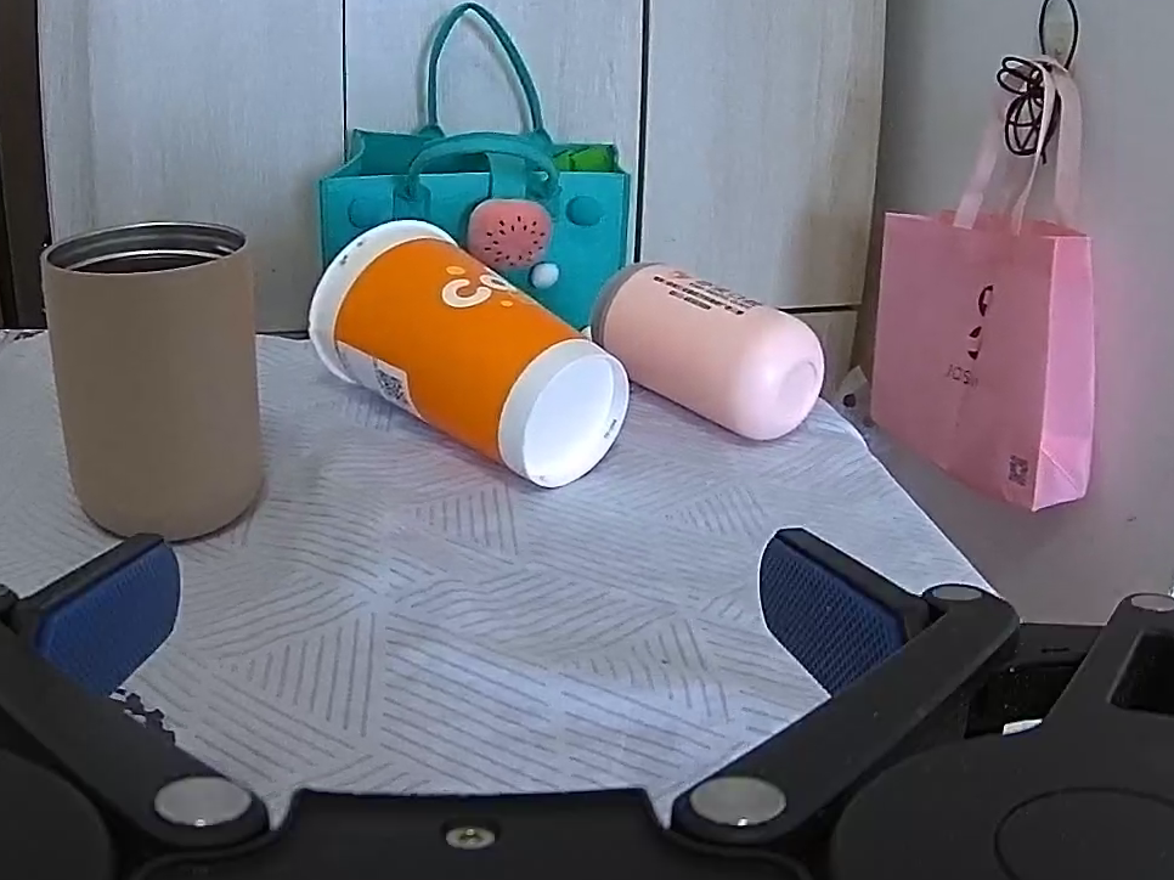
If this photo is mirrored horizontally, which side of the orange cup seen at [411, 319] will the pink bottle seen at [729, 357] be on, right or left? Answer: left
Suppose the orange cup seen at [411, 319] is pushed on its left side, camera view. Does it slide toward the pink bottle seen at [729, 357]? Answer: yes
